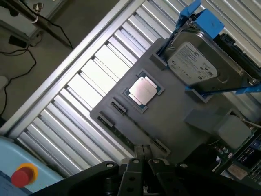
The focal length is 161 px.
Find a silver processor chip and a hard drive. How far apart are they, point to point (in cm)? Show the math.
Silver processor chip: pixel (143, 90), depth ~ 29.8 cm
Hard drive: pixel (192, 65), depth ~ 22.7 cm
Offset in the image plane ~ 7.1 cm
Depth offset = 29.8 - 22.7 = 7.1 cm
Distance = sqrt(offset in the image plane**2 + depth offset**2) = sqrt(7.1**2 + 7.1**2) = 10.0 cm
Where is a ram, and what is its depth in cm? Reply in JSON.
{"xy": [121, 135], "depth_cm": 30.2}
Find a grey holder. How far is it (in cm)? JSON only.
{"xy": [170, 123], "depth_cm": 31.1}
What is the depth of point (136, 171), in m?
0.093
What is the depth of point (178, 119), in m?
0.311
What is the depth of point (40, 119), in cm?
32.3
